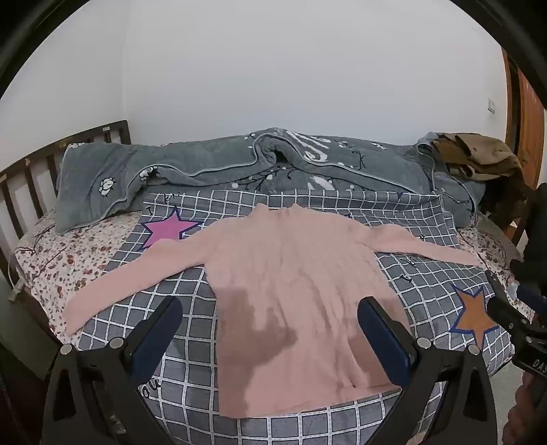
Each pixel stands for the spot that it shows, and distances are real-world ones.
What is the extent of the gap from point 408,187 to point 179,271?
28.65 inches

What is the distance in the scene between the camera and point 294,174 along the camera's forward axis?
24.95 inches

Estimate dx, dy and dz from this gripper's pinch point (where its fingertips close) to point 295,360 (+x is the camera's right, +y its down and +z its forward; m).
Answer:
(0.036, 0.136, 0.128)

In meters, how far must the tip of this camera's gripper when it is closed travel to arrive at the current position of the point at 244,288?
0.234

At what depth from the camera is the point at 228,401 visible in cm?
22.1

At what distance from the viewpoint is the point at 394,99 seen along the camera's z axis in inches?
29.42

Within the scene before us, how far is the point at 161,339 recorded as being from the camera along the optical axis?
0.258 ft

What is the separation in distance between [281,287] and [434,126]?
120.8 centimetres

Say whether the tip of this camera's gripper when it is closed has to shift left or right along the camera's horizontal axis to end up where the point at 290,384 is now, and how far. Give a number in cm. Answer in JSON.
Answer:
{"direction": "right", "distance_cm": 2.7}

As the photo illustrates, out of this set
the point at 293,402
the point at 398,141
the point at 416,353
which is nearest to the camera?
the point at 416,353

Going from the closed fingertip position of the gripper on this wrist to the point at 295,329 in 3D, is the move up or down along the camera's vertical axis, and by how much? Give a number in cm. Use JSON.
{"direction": "down", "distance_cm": 10.0}

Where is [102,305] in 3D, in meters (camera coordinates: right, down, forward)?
(-0.330, 0.132, 0.301)

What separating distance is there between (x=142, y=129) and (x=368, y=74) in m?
1.231

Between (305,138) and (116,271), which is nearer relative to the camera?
(116,271)

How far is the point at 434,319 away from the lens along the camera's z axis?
28.0 cm

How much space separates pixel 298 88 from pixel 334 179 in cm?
53.0

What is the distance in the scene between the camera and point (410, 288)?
34.3 centimetres

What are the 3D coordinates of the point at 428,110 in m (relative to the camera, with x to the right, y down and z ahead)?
(0.857, -0.690, 0.738)

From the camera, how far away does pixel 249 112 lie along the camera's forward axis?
87.5 cm

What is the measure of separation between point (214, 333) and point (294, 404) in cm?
16.0

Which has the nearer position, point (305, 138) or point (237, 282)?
point (237, 282)

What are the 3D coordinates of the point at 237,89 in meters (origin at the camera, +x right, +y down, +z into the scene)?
(-0.154, -0.702, 0.810)

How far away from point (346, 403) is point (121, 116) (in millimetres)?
1499

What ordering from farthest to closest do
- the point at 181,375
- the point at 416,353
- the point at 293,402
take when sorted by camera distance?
the point at 181,375
the point at 293,402
the point at 416,353

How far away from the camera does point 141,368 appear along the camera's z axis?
58mm

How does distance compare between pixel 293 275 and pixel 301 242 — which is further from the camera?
pixel 301 242

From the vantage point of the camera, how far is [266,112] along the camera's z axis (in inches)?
34.21
